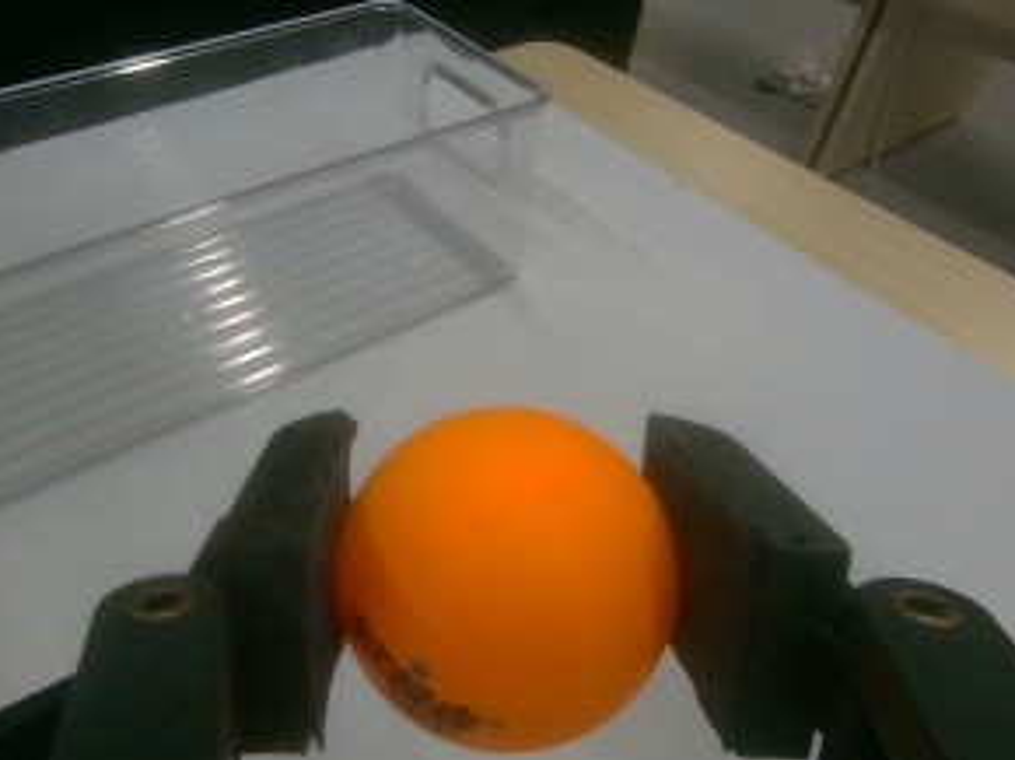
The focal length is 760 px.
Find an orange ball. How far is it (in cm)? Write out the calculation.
Pixel: (509, 569)
Endpoints: (365, 480), (650, 678)
Size in pixels = sqrt((650 - 365)^2 + (678 - 480)^2) = 347 px
Actual size: about 3.7 cm
Distance = focal length * actual size / size in pixels = 760 * 3.7 / 347 = 8.1 cm
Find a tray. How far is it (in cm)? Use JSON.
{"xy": [103, 82], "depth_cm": 25.6}
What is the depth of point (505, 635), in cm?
7.5
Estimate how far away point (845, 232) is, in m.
0.361
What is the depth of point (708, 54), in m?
2.033
